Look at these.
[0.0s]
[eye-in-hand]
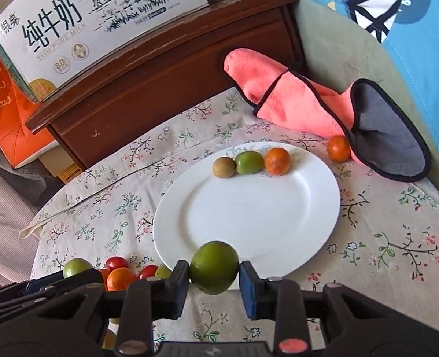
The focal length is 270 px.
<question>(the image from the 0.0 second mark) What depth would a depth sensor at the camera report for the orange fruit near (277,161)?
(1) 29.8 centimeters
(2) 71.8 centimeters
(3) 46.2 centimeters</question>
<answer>1</answer>
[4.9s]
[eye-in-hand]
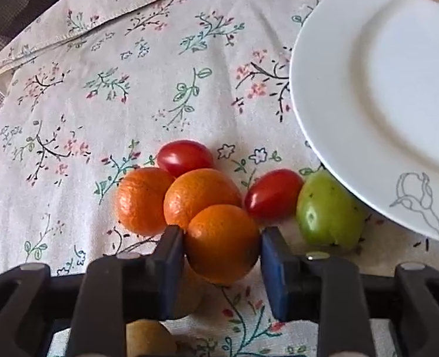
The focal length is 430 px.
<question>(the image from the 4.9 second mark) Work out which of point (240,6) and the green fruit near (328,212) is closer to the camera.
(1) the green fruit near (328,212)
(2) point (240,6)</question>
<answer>1</answer>
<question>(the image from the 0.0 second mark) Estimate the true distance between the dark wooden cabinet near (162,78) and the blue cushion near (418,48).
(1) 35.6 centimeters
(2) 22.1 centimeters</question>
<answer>1</answer>
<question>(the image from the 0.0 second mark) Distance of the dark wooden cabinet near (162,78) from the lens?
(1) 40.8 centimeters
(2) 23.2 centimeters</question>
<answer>1</answer>
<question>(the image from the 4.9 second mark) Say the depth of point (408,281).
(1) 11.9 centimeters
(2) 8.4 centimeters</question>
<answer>2</answer>
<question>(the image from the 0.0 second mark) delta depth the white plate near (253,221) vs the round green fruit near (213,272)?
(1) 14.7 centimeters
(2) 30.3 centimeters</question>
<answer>1</answer>
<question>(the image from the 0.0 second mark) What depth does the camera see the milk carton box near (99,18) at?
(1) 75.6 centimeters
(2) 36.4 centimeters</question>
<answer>2</answer>
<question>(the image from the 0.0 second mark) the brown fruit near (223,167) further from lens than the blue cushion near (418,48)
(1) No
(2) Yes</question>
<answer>2</answer>
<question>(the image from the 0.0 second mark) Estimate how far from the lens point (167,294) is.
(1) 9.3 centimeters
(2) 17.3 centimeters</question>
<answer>1</answer>
